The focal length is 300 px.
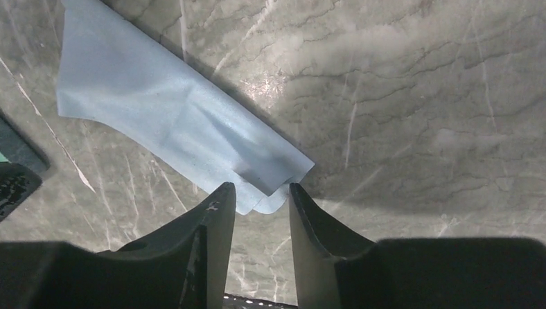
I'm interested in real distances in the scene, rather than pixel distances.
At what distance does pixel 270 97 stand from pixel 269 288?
14.7cm

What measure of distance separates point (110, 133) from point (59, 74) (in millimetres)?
40

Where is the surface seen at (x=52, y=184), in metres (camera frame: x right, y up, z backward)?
(-0.179, -0.024, -0.241)

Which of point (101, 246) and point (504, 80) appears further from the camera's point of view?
point (101, 246)

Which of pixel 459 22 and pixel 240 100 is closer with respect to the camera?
pixel 459 22

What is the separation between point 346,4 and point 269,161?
0.243 ft

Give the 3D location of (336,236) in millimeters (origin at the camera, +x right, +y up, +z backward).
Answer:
(17, -22, -80)

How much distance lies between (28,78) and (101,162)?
64 mm

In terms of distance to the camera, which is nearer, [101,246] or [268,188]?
[268,188]

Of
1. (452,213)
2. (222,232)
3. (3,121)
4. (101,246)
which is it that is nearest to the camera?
(222,232)

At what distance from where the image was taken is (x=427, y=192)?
12.8cm

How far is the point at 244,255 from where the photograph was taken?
7.94 inches

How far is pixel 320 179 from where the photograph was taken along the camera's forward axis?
14.3 centimetres

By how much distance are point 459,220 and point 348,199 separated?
47 millimetres

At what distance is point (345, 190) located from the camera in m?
0.142

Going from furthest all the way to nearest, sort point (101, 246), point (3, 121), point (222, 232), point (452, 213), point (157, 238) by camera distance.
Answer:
point (101, 246) > point (3, 121) > point (452, 213) > point (222, 232) > point (157, 238)

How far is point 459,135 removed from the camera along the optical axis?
0.361ft

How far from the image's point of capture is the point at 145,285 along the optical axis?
0.049m

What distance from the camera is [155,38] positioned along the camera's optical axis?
0.131m

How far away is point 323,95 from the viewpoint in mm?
119

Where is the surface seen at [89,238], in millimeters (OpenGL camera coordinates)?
(-169, -78, -275)

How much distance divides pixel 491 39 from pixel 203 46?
103 mm

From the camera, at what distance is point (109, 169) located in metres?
0.200
